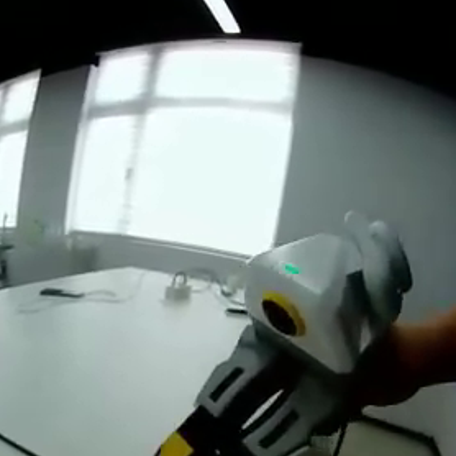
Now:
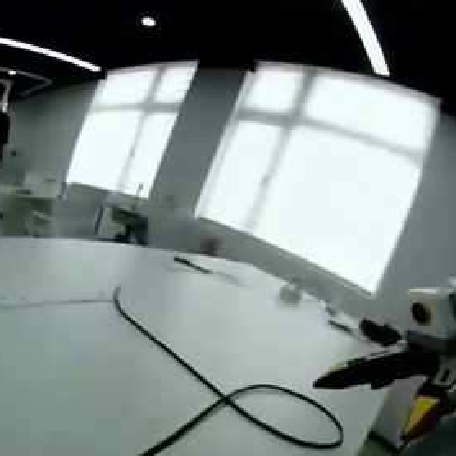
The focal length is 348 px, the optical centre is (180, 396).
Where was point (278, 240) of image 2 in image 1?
[155, 232]
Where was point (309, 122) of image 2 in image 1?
[163, 102]
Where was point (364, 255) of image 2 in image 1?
[250, 222]
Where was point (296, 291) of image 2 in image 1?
[182, 286]
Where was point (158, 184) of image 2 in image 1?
[22, 208]
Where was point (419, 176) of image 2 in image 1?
[290, 127]
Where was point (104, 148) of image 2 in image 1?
out of view
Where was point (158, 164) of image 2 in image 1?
[18, 188]
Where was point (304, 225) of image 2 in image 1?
[179, 209]
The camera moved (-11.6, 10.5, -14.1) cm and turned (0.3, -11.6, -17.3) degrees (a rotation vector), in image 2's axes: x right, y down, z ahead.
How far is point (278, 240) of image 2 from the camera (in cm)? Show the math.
Match in image 1: (155, 232)
Lens distortion: too large to triangulate
Estimated depth ~ 250.9 cm
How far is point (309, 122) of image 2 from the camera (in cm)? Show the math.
Match in image 1: (163, 102)
Lens distortion: too large to triangulate
Estimated depth ~ 201.2 cm
